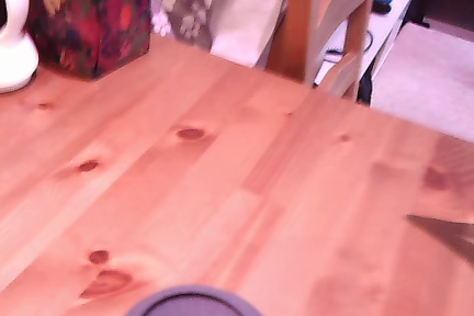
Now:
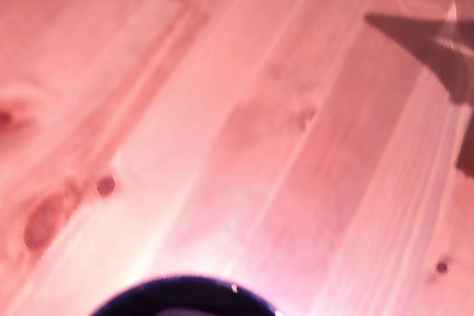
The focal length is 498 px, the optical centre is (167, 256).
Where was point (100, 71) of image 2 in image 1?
[202, 245]
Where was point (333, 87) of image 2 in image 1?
[392, 269]
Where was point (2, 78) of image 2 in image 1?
[122, 246]
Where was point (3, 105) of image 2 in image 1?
[125, 268]
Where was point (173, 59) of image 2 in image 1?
[261, 239]
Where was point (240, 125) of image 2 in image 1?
[324, 295]
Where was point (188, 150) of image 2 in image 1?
[284, 313]
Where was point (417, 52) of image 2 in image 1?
[452, 246]
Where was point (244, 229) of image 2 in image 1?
out of view
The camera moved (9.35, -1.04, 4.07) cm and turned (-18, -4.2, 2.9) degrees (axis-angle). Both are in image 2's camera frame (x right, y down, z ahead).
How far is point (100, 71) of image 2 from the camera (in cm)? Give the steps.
In image 1: (202, 245)
Lens distortion: small
With the camera's turn undone = (202, 245) rotated by (18, 4.2, -2.9) degrees = (238, 78)
Parallax in x = 238 - 100 = 138 px
Pixels from centre = 238 - 167 = 71 px
Depth = (focal length * move right - pixels from centre * move ahead) / parallax = (498 * 9.35 - 71 * 4.07) / 138 = (4656.3 - 288.97) / 138 = 4367.33 / 138 = 31.6 cm
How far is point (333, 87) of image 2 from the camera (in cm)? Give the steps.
In image 1: (392, 269)
Lens distortion: small
With the camera's turn undone = (392, 269) rotated by (18, 4.2, -2.9) degrees = (446, 92)
Parallax in x = 446 - 333 = 113 px
Pixels from centre = 446 - 167 = 279 px
Depth = (focal length * move right - pixels from centre * move ahead) / parallax = (498 * 9.35 - 279 * 4.07) / 113 = (4656.3 - 1135.53) / 113 = 3520.77 / 113 = 31.2 cm
